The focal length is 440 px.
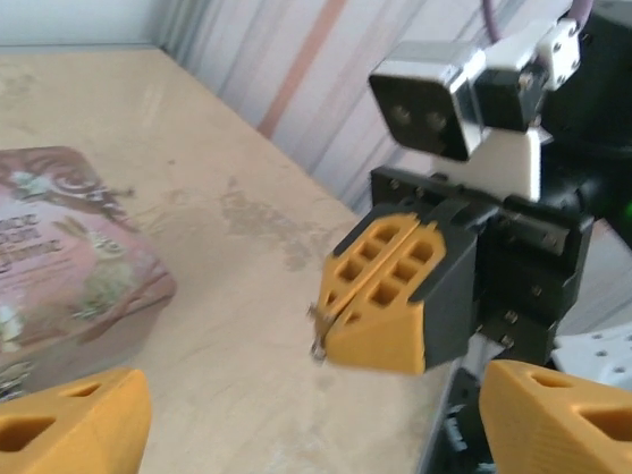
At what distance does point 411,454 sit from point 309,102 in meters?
0.573

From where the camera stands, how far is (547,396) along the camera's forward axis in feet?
0.246

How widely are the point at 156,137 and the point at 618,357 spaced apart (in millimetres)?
588

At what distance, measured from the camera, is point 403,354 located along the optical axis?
168 mm

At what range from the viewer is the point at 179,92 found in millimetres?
721

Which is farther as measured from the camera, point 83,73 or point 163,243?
point 83,73

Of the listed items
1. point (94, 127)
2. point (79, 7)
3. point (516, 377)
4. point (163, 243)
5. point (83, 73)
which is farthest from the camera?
point (79, 7)

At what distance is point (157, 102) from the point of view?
0.668 m

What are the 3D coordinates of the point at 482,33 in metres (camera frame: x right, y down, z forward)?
(0.241, -0.294, 0.628)

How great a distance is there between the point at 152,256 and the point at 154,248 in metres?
0.126

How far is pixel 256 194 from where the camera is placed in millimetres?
638

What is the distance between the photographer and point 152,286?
33.5 cm

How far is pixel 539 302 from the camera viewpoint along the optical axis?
184 mm

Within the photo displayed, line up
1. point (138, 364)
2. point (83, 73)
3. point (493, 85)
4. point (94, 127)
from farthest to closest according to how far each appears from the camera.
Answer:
point (83, 73) > point (94, 127) > point (138, 364) > point (493, 85)

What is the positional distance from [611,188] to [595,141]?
0.146ft

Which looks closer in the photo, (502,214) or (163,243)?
(502,214)

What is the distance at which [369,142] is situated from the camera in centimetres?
76.1

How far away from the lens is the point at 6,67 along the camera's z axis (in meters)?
0.544

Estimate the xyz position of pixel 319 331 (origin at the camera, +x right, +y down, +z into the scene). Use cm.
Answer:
(0.1, 3.6, 17.2)

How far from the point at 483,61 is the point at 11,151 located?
1.193ft

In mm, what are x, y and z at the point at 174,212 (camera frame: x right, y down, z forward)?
(-170, -29, 524)

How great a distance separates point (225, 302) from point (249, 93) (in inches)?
19.32
